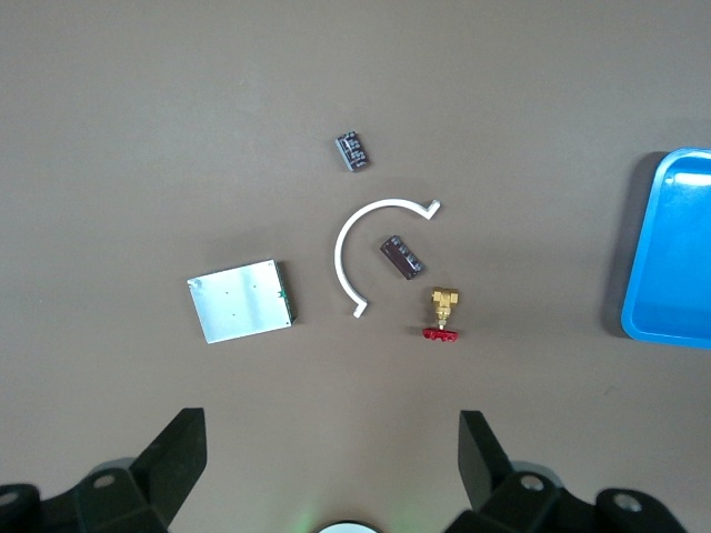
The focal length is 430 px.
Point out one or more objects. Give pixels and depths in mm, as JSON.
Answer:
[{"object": "blue tray", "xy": [671, 267], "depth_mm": 604}]

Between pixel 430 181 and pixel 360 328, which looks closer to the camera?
pixel 430 181

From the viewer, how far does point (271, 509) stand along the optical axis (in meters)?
0.716

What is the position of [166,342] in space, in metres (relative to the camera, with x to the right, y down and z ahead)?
(-0.301, 0.111, 0.668)

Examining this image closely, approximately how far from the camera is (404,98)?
58.2 cm

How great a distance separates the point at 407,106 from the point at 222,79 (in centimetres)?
25.6

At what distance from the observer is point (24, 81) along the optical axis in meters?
0.602

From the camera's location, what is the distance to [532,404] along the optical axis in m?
0.657

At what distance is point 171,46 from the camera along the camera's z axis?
583 mm

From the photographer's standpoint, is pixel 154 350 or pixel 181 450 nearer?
pixel 181 450

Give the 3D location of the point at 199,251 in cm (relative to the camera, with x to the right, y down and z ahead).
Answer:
(-23.7, -2.9, 63.7)

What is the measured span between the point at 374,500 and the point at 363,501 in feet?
0.061

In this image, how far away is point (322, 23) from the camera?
56.9cm

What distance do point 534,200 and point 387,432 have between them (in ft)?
1.360

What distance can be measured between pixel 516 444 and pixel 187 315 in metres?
0.549

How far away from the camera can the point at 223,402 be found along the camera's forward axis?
2.240 feet

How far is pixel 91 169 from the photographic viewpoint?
2.039 feet

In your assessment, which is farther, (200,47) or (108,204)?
(108,204)
